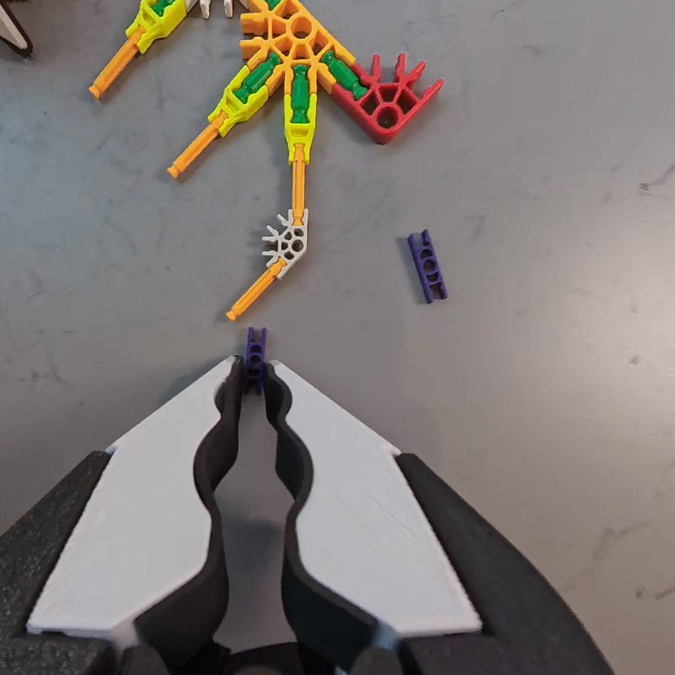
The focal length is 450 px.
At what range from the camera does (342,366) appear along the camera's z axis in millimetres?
156

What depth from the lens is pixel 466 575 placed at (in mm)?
71

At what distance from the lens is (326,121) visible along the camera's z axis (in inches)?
6.40

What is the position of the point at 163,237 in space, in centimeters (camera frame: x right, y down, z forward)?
(-6.1, -3.2, 15.3)

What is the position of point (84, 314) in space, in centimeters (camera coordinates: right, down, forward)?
(-8.9, -0.7, 14.7)

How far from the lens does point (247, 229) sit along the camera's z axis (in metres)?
0.157

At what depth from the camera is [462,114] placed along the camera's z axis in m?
0.168

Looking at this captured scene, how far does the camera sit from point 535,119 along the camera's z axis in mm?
170

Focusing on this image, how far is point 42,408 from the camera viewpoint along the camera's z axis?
0.142 meters

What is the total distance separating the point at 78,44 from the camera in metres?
0.155

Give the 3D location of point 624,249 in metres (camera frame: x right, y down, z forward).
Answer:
(0.087, -0.024, 0.170)

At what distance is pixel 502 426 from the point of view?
0.161 metres
